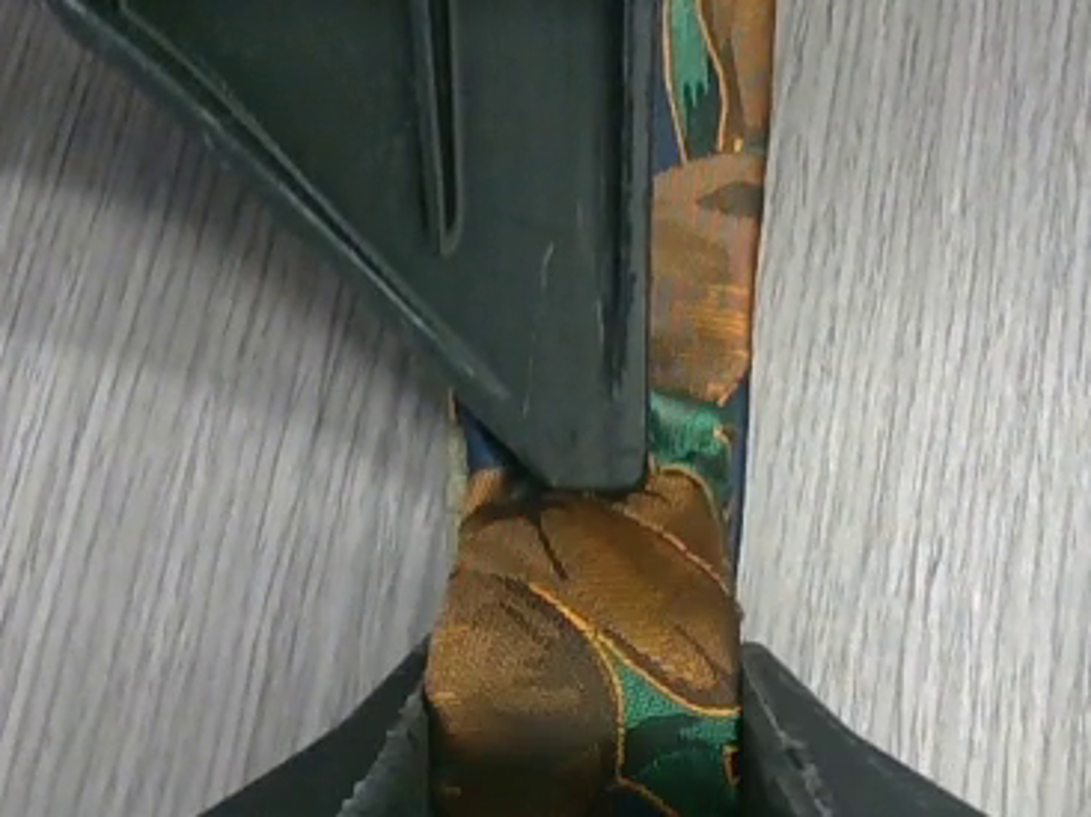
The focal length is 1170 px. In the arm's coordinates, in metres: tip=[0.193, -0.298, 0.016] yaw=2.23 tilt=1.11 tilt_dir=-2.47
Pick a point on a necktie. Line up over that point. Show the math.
Necktie: pixel (581, 661)
Spot straight below the gripper: (600, 663)
Error right in the picture ≈ -0.001 m
Error up in the picture ≈ -0.003 m
Picture right, in the arm's axes = (cos(yaw), sin(yaw)) = (cos(2.23), sin(2.23)) = (-0.612, 0.790)
Picture up, in the arm's axes = (-sin(yaw), cos(yaw)) = (-0.790, -0.612)
Move = error right × picture right + error up × picture up = -0.001 × (-0.612, 0.790) + (-0.003) × (-0.790, -0.612) = (0.003, 0.001) m
Target = tip + move = (0.193, -0.298) + (0.003, 0.001) = (0.196, -0.297) m
Distance to move = √(0.003² + 0.001²) = 0.003 m
Lined up before moving (within 0.02 m)? 0.003 < 0.02, so yes
